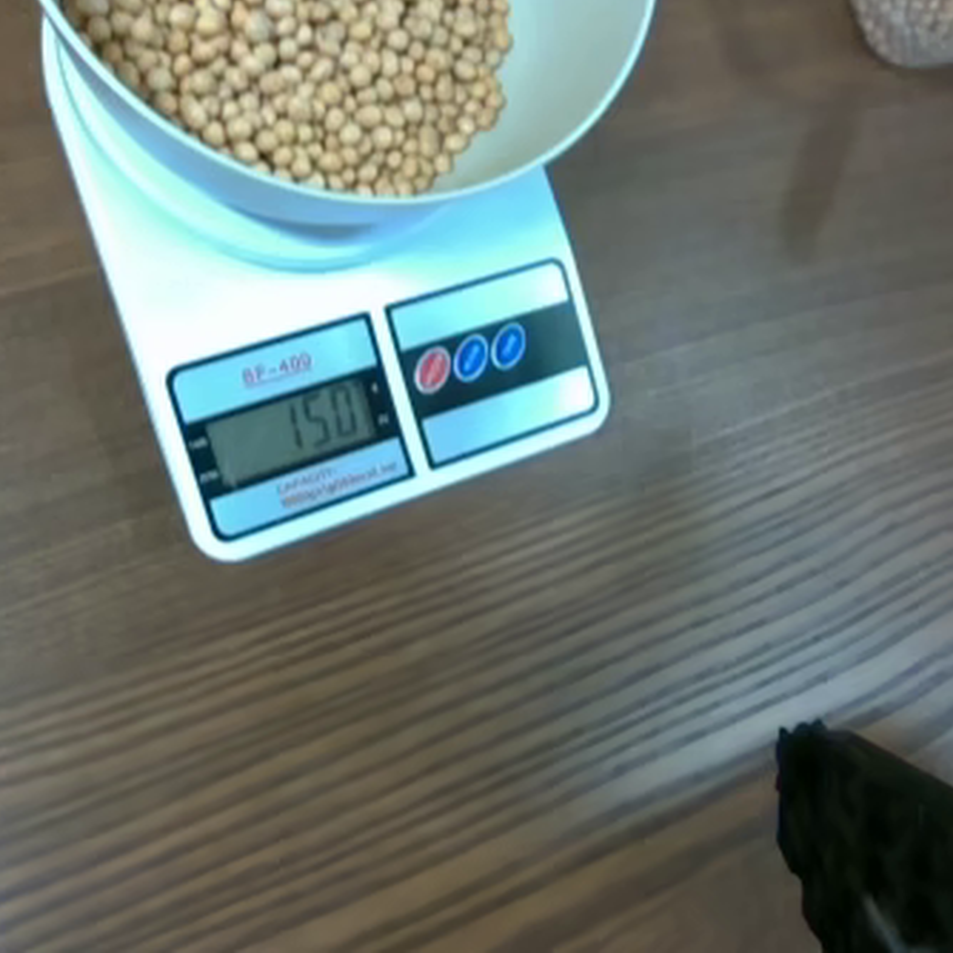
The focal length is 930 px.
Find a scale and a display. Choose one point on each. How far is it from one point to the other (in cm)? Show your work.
Scale: pixel (366, 358), depth ≈ 29.8 cm
Display: pixel (286, 435), depth ≈ 29.0 cm
Offset across the image ≈ 3.5 cm
Depth offset = 29.8 − 29.0 = 0.8 cm
Straight-line distance = √(offset across the image² + depth offset²) = √(3.5² + 0.8²) = 3.6 cm
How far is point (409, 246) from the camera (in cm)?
30.1
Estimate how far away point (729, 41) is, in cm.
37.6
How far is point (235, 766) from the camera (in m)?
0.292
